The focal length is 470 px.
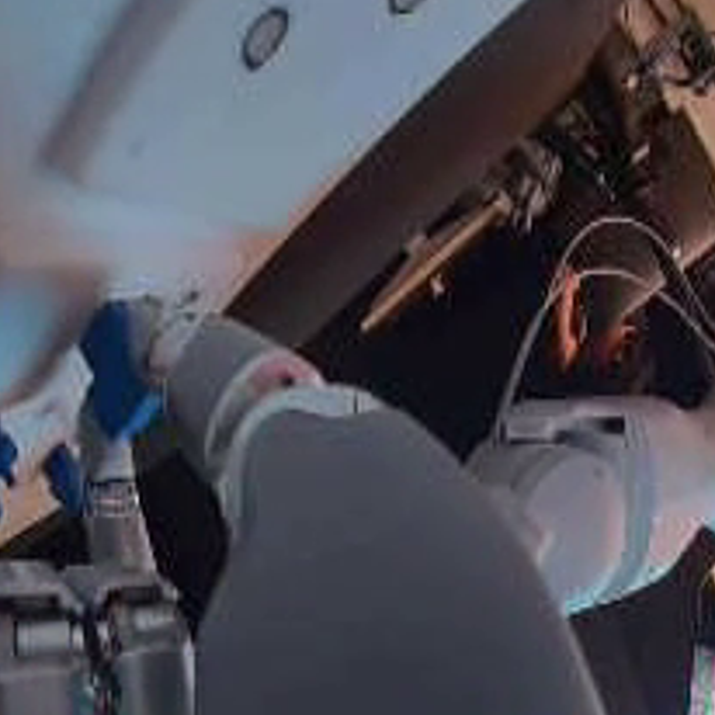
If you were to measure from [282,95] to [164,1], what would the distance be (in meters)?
0.05

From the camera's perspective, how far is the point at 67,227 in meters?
0.09

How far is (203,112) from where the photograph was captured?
0.313 ft

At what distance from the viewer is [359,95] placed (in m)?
0.15

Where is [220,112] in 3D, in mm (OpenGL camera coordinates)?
(-28, 45, -101)

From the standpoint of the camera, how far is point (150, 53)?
0.238 feet

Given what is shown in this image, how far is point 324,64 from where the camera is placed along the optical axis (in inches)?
4.69

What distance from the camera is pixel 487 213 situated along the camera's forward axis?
59.57 inches

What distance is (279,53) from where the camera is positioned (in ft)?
0.33

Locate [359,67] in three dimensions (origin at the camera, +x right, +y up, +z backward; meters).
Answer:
(0.004, 0.068, -0.134)

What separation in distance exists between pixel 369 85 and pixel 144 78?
0.295 feet

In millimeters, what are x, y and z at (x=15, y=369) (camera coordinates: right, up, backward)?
(-88, 2, -101)

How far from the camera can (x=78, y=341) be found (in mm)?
122

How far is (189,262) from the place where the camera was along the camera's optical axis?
0.493 feet
